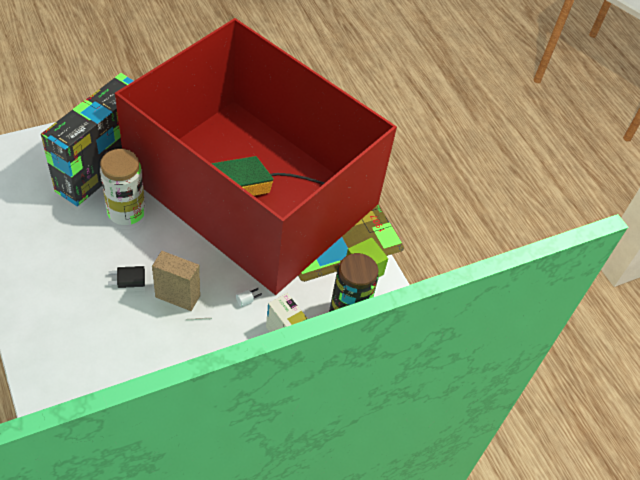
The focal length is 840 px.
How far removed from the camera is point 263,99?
171.8 cm

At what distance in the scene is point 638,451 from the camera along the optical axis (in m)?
2.212

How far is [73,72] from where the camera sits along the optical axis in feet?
9.324

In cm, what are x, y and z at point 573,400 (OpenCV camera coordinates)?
(68.6, 43.4, 228.3)

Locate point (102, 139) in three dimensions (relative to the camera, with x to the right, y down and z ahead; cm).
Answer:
(-40.0, -18.5, 155.1)

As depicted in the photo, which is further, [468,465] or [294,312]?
[468,465]

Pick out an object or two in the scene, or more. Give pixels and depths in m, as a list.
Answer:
- plug [246, 297]: 1.488 m

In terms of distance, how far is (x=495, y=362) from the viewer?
114.3 cm

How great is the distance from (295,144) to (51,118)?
1.283 meters

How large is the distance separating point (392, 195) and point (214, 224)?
1.215 meters

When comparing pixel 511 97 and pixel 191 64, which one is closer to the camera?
pixel 191 64

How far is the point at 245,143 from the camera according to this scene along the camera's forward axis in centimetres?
172.9

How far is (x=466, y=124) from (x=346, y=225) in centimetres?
140.1

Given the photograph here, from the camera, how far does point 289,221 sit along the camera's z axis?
1.366m

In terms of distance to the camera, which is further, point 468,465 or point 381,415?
point 468,465

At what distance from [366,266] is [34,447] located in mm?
721

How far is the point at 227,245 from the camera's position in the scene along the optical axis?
153.3 cm

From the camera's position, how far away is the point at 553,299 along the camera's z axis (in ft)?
3.440
